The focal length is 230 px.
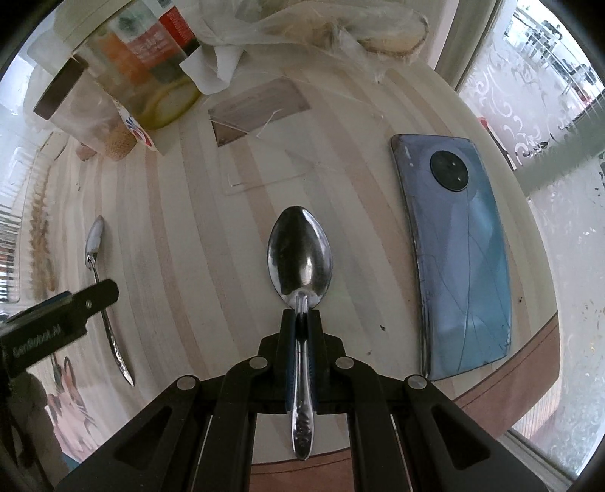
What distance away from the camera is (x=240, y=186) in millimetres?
144

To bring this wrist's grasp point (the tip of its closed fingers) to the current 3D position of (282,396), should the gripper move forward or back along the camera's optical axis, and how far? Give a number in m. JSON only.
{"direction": "back", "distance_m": 0.066}

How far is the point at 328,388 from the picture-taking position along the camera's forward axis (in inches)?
2.61

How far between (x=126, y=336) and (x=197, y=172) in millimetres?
142

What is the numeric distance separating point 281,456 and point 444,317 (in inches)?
5.51

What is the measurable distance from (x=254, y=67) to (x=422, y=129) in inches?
6.10

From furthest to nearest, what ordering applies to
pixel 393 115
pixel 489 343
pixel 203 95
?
pixel 203 95 → pixel 393 115 → pixel 489 343

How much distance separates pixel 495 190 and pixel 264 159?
167mm

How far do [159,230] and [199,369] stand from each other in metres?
0.103

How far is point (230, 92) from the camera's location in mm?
158

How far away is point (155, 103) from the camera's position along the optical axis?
0.163 m

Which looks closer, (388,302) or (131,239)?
(388,302)

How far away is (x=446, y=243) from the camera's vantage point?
0.116m

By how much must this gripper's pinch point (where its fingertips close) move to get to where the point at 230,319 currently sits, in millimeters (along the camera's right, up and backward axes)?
(-44, -1, -4)

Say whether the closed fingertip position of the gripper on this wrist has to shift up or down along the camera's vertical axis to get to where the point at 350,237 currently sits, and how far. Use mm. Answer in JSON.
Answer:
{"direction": "up", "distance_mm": 48}

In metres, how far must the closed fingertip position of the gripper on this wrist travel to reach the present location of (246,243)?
0.057

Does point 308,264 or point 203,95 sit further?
point 203,95

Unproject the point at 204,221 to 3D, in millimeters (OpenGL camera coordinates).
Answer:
(-65, 23, -144)

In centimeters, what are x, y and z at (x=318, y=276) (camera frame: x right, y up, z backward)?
(0.9, -1.0, -12.5)

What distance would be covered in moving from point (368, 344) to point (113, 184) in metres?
0.256

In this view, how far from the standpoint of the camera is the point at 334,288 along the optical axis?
0.129 metres

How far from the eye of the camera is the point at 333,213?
0.441 ft

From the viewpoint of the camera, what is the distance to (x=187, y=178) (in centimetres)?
15.1

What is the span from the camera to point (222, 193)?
0.145m

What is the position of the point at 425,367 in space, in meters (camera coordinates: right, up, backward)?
(0.072, -0.065, -0.113)

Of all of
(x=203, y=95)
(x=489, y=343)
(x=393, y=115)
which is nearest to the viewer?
(x=489, y=343)
